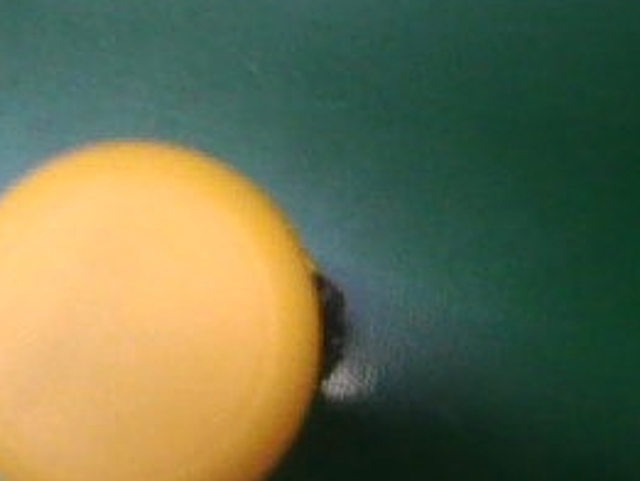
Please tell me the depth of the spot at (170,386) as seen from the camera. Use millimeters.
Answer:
108mm.
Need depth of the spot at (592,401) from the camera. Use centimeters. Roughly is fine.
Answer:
19cm.
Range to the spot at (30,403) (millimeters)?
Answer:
108mm.
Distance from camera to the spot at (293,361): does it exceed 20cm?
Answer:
No.
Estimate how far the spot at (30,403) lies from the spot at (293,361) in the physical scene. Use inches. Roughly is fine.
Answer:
1in.
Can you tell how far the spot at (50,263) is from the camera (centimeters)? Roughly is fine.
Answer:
11cm.
